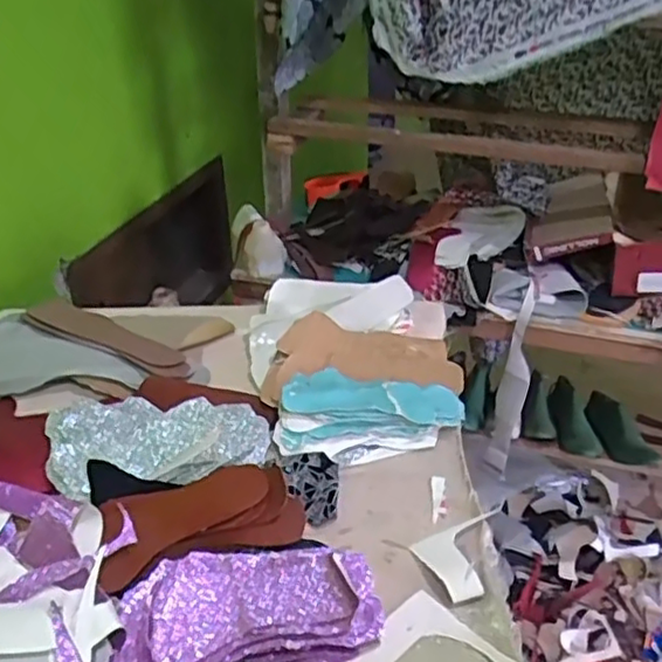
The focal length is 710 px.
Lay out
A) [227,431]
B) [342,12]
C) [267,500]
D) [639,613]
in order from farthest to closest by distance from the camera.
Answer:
[639,613] > [342,12] > [227,431] > [267,500]

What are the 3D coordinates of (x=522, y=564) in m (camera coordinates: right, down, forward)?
(0.415, 0.507, 1.541)

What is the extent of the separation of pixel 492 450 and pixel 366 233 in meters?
0.490

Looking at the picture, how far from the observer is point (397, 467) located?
29.82 inches

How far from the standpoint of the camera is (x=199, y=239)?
211.8cm

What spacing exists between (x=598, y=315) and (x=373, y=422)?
23.95 inches

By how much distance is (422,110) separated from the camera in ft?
4.822

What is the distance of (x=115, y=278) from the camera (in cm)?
208.9

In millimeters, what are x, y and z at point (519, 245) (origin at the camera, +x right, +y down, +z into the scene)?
(351, -160, 1318)

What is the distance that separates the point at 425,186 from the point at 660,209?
0.582 meters

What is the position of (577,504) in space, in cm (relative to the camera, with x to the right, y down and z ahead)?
(58.4, 41.2, 168.3)

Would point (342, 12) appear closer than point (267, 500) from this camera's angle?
No

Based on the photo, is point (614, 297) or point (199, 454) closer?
point (199, 454)

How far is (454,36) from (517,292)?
43.5cm

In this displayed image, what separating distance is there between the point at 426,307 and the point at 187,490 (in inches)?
17.41

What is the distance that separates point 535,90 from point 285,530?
3.718 ft

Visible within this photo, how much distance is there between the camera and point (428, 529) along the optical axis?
2.246 ft

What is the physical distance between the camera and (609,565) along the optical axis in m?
1.516

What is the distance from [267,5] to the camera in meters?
1.256

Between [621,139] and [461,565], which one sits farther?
[621,139]

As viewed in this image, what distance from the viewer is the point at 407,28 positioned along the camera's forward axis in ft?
3.721

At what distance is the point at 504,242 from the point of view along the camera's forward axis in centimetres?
132.4

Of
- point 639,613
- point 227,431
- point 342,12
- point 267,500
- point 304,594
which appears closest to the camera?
point 304,594
